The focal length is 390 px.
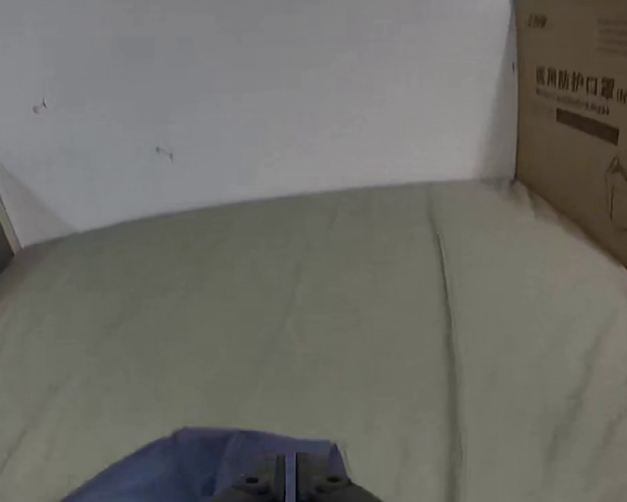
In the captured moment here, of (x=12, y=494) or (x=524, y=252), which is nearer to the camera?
(x=12, y=494)

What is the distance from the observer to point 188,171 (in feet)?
3.178

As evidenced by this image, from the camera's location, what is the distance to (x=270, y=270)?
0.637 meters

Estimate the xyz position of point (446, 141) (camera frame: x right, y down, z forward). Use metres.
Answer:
(0.347, -0.290, 0.962)

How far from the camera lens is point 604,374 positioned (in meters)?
0.352

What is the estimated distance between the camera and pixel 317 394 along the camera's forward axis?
38.6 cm

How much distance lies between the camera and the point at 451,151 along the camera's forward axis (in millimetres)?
973

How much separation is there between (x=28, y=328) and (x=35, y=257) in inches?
17.45

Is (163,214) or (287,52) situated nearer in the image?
(287,52)

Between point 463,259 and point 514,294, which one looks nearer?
point 514,294

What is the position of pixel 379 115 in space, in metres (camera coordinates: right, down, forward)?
(0.165, -0.340, 0.928)

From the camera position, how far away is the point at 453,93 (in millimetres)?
906

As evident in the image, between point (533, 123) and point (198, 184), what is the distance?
87.2cm

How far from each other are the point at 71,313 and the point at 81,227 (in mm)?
524

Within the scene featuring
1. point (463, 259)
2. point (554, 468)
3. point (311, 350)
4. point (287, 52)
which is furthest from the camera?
point (287, 52)

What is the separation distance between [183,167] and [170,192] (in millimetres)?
80

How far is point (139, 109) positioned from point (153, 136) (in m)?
0.079

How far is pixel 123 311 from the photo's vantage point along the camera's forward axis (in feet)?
1.889

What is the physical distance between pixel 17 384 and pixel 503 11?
4.188ft

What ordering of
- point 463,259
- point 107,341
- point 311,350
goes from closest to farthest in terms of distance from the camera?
point 311,350, point 107,341, point 463,259

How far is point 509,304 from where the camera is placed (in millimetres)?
488

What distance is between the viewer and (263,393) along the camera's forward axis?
39.4cm

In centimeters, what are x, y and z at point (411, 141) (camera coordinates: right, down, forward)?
(25.2, -28.5, 95.9)
